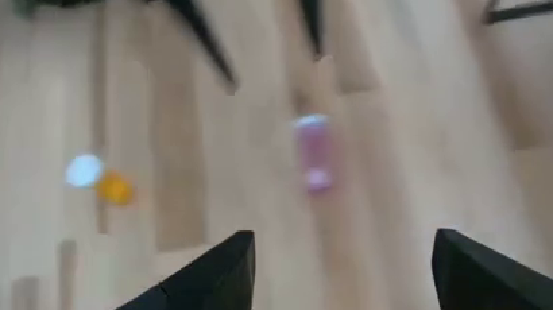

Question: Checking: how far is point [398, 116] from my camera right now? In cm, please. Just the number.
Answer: 38.6

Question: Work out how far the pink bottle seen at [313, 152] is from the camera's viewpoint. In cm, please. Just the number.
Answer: 38.7

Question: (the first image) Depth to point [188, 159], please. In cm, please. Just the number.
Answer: 40.4

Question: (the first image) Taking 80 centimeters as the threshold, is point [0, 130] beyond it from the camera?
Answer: nope

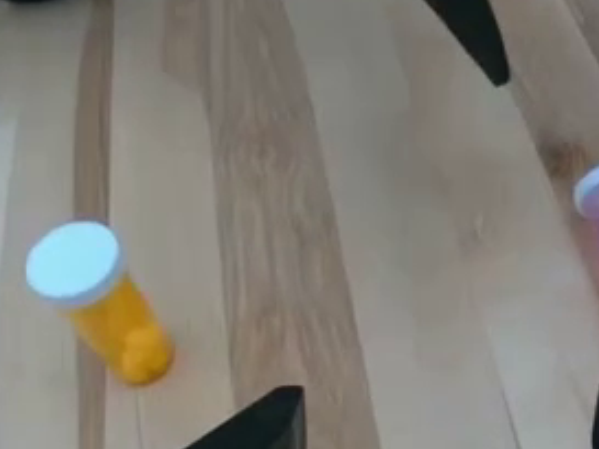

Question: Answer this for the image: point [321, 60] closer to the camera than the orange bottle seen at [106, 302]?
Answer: nope

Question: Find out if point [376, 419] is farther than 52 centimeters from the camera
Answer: nope

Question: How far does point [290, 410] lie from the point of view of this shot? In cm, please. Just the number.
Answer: 9.3

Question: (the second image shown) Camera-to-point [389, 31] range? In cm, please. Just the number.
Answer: 35.2

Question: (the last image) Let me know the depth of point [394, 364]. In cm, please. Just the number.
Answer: 24.0

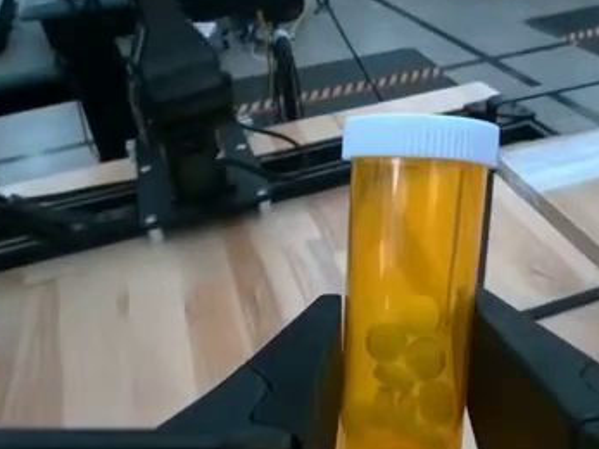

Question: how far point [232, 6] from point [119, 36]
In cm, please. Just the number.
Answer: 19.0

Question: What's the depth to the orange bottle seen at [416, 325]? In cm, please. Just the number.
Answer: 9.0

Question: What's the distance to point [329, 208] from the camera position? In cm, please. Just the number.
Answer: 55.8

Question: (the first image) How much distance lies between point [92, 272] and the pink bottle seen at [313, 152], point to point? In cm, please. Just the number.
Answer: 21.5

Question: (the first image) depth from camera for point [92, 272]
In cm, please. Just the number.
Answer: 37.8

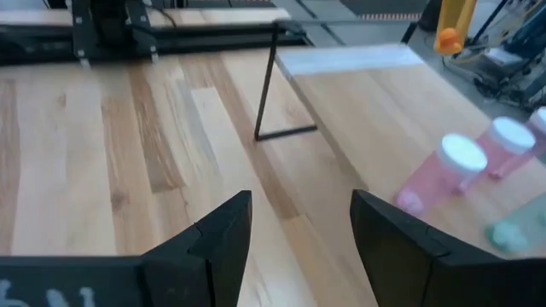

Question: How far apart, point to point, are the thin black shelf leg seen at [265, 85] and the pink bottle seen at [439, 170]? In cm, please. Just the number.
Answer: 23.3

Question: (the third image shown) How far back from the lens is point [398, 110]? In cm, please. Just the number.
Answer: 71.9

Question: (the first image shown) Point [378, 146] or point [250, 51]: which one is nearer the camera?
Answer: point [378, 146]

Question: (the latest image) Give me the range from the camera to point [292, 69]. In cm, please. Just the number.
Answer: 28.9

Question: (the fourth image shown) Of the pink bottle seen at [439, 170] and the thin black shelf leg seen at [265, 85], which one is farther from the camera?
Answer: thin black shelf leg

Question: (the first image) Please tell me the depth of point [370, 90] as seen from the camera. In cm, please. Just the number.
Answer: 40.0

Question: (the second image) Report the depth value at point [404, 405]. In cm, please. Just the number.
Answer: 23.0

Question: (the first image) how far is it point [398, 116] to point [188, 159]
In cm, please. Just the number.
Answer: 19.3

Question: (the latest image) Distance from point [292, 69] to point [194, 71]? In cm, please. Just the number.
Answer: 27.3

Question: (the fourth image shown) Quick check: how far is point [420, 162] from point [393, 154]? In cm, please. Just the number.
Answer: 2.4

